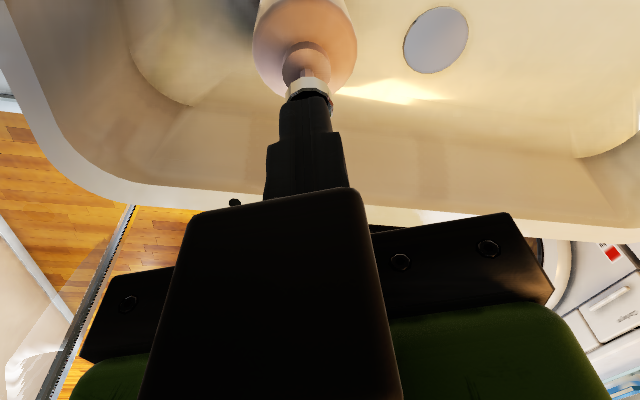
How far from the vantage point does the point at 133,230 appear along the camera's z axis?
166.9cm

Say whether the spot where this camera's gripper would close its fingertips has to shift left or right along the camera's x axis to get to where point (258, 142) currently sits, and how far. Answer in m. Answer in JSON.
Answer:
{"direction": "left", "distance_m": 0.052}

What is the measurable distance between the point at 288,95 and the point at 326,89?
0.060 ft

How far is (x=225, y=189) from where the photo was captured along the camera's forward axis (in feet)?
0.913

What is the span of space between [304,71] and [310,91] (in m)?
0.036

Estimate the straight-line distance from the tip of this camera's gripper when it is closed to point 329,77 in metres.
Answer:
0.053

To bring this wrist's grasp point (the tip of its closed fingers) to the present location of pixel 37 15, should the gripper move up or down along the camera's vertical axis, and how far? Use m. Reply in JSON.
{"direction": "up", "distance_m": 0.069}

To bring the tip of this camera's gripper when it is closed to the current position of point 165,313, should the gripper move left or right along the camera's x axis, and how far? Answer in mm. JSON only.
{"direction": "left", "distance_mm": 16}

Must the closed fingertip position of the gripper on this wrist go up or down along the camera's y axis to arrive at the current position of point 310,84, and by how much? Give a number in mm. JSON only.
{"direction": "up", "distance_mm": 19}

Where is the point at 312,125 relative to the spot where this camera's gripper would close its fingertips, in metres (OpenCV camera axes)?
(0.002, 0.006, -0.026)

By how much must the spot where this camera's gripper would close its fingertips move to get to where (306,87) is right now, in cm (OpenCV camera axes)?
(-0.1, -1.7, 0.0)

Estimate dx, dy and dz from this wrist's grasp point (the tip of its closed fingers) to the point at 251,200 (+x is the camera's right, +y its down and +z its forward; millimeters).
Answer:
(-54, 35, 133)

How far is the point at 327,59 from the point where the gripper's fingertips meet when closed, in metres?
0.053

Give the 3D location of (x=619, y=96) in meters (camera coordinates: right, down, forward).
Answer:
(0.324, -0.112, 0.361)

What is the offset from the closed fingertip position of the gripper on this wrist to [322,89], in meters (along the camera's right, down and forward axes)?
(0.007, -0.017, 0.002)

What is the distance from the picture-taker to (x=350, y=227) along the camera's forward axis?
0.050 meters

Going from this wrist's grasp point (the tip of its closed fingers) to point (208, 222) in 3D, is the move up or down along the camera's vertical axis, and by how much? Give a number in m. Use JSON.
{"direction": "down", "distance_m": 0.038}

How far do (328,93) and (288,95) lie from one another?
0.063ft

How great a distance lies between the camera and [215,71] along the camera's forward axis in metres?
0.312

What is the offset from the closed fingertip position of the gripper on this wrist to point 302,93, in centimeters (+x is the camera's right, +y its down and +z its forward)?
(-0.3, -1.5, 0.0)
